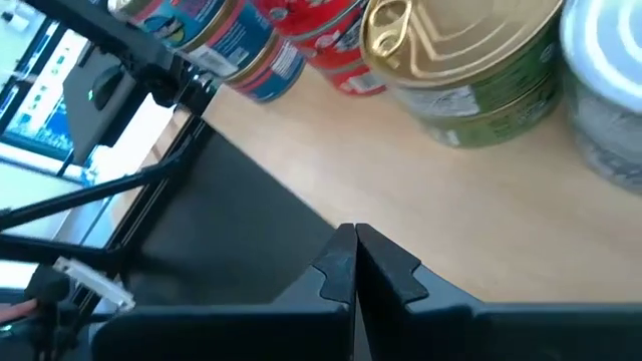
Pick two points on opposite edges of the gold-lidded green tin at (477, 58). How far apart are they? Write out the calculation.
True size ≈ 7.8 cm
Edge pixels: (364, 58), (556, 58)
Apparent size = 556 - 364 = 192 px
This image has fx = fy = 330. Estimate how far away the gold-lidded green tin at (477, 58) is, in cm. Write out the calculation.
Distance = focal length * true size / apparent size = 330 * 7.8 / 192 = 13.4 cm
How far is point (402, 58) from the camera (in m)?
0.14
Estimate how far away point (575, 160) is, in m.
0.15
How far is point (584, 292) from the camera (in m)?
0.13
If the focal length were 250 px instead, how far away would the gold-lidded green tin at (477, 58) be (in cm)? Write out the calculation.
Distance = focal length * true size / apparent size = 250 * 7.8 / 192 = 10.2 cm
